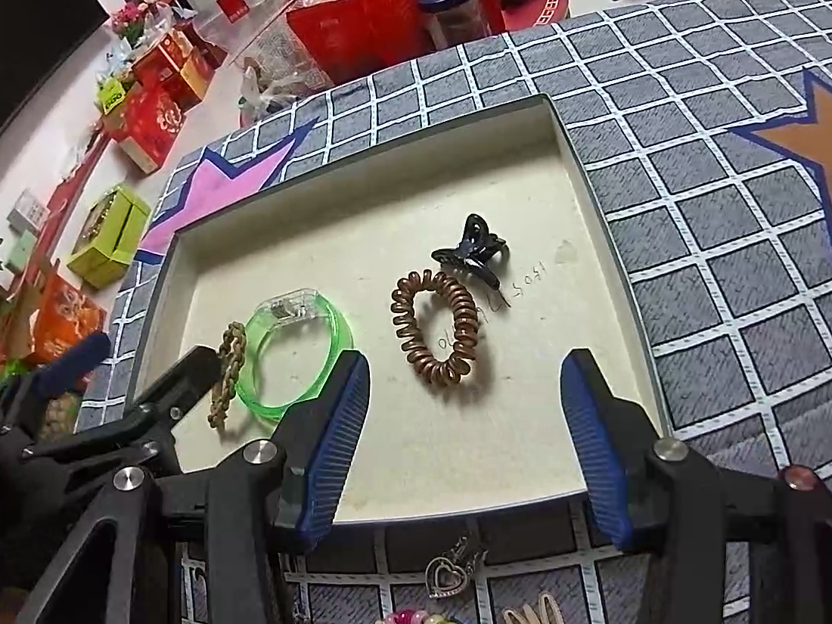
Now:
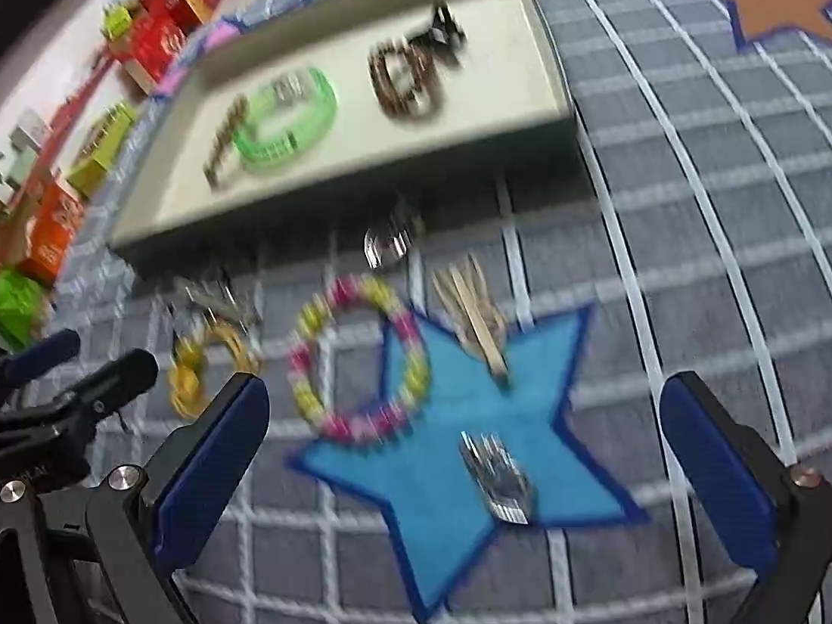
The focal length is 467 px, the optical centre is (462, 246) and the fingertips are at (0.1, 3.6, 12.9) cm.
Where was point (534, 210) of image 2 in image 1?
[614, 538]
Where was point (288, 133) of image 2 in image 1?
[300, 390]
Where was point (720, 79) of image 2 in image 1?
[822, 322]
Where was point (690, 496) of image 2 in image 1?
out of view
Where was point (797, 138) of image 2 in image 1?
out of view
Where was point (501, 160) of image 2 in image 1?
[576, 498]
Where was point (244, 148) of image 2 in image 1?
[250, 402]
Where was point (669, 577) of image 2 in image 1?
out of view
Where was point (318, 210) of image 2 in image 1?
[360, 528]
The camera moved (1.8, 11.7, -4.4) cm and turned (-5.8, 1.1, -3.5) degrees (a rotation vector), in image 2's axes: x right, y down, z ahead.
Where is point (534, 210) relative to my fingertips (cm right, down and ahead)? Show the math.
Same point in image 1: (614, 538)
Lens distortion: too large to triangulate
Depth by eye ~ 20.3 cm
Right of the camera = (x - centre x) * depth / focal length = (534 - 462) * 20.3 / 467 = 3.1 cm
Down from the camera = (y - centre y) * depth / focal length = (210 - 246) * 20.3 / 467 = -1.6 cm
From the fingertips = (right, down, depth) - fingertips = (3.1, -1.6, 20.3) - (0.1, 3.6, 12.9) = (3.0, -5.2, 7.4) cm
Would closing now pinch that exact spot? no
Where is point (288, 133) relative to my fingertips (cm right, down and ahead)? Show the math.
Same point in image 1: (300, 390)
Lens distortion: too large to triangulate
Depth by eye ~ 26.1 cm
Right of the camera ~ -10.4 cm
Down from the camera ~ -6.8 cm
From the fingertips = (right, down, depth) - fingertips = (-10.4, -6.8, 26.1) - (0.1, 3.6, 12.9) = (-10.5, -10.4, 13.2) cm
Would closing now pinch that exact spot? no
